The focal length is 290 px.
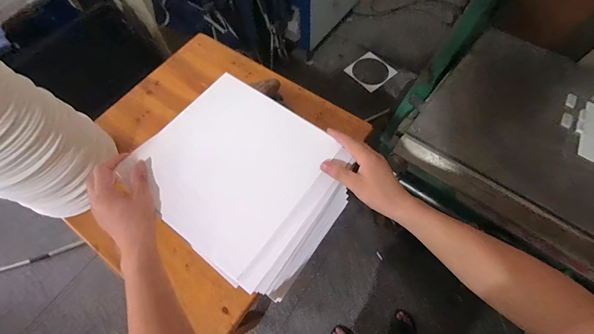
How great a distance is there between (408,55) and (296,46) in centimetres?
76.7

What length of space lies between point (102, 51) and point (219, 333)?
4.847ft

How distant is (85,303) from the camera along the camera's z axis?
139.9 cm

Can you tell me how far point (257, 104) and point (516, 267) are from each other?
17.29 inches

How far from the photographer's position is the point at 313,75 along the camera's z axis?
6.396ft

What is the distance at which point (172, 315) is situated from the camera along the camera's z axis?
1.193 ft

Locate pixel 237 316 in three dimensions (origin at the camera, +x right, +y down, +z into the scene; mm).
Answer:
(-143, 361, 690)

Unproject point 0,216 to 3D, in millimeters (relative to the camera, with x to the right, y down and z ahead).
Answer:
(-1573, 264, 1513)

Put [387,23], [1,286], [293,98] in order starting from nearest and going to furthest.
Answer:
[293,98], [1,286], [387,23]

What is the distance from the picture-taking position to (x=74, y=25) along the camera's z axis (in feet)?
4.410

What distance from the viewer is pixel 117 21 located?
1.439 m

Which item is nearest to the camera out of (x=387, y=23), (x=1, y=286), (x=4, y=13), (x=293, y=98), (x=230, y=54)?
(x=293, y=98)

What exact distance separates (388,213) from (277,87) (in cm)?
62.2

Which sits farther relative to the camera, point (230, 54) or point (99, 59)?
point (99, 59)

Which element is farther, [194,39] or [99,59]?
[99,59]

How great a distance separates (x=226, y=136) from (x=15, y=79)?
521 millimetres

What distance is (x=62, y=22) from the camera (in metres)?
1.309

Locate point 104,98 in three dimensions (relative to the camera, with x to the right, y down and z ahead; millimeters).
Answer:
(-1015, -360, 1501)

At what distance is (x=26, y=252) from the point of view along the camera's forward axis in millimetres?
1533

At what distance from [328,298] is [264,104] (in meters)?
1.134

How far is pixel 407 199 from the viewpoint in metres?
0.405

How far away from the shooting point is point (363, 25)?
1.979 m

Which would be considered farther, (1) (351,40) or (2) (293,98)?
(1) (351,40)
